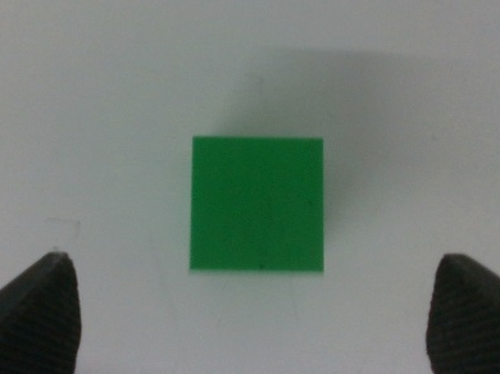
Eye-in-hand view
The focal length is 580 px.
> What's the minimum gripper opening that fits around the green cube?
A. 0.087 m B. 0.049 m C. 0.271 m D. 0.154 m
B.
